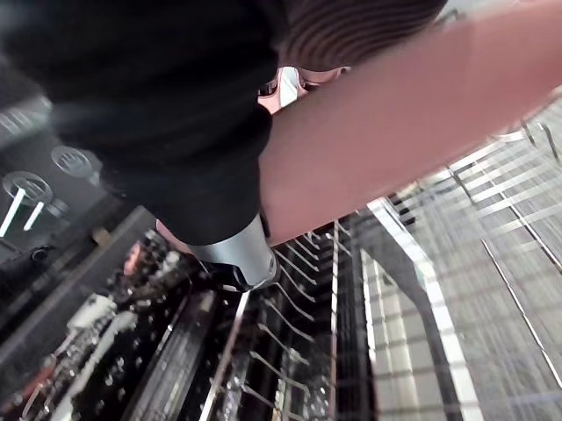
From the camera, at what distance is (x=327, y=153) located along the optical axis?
0.099 m

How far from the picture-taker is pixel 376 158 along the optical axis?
0.097m

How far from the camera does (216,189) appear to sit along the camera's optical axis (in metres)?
0.070

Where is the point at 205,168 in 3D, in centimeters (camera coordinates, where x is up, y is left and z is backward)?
(1.2, 1.6, -6.4)

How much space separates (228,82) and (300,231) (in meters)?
0.070

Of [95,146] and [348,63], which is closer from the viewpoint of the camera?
[95,146]

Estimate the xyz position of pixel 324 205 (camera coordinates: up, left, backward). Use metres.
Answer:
(0.006, -0.021, -0.107)

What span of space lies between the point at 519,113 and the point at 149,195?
10.8 cm

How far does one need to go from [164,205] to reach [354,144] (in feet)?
0.221

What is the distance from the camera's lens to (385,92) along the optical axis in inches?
3.36

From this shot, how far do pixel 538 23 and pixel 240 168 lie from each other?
0.083 meters

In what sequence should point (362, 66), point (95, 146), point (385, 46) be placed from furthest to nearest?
point (385, 46) > point (362, 66) > point (95, 146)

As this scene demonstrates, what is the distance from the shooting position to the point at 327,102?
3.48 inches

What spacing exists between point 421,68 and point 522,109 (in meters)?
0.031

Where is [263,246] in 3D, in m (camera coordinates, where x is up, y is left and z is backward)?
(-0.010, 0.004, -0.100)

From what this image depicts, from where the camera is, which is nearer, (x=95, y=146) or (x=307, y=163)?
(x=95, y=146)

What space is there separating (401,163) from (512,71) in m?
0.036

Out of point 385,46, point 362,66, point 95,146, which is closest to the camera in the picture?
point 95,146

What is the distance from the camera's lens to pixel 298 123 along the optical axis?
9.1 cm

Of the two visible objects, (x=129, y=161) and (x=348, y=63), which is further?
(x=348, y=63)

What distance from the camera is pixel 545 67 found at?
0.228ft

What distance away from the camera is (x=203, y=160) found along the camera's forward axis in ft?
0.206

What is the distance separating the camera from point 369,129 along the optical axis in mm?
92
